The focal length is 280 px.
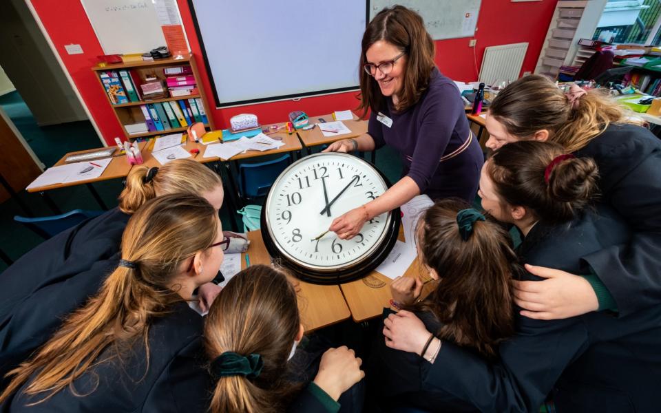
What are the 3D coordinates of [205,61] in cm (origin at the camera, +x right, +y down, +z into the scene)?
(-165, -192, 372)

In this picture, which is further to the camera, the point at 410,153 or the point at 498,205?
the point at 410,153

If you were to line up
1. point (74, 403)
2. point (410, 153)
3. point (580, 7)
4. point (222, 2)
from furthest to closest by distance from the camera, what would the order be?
point (580, 7) > point (222, 2) > point (410, 153) > point (74, 403)

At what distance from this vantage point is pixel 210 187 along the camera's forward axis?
1340mm

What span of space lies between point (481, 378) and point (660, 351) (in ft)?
1.79

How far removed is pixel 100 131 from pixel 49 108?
2.74m

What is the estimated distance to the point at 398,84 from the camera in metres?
1.37

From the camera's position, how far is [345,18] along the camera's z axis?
390 centimetres

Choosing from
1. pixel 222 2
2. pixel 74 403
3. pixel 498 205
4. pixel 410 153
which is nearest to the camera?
pixel 74 403

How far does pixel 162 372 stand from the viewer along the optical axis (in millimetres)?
718

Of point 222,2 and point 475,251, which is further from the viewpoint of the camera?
point 222,2

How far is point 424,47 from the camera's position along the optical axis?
1.26 meters

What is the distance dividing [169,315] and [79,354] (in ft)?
0.70

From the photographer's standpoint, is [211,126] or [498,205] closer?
[498,205]

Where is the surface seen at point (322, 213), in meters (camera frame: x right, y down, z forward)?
(-0.03, 0.03, 1.14)

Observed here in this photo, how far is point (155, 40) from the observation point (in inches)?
139

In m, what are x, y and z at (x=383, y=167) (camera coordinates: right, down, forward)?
(0.75, -0.55, 3.96)

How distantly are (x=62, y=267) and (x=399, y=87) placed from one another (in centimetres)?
157

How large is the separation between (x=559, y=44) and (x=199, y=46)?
574 cm

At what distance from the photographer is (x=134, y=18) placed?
11.1 feet

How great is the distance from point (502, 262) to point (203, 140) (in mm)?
3053

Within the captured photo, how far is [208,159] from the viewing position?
2.71 meters

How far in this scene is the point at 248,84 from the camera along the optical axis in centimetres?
404
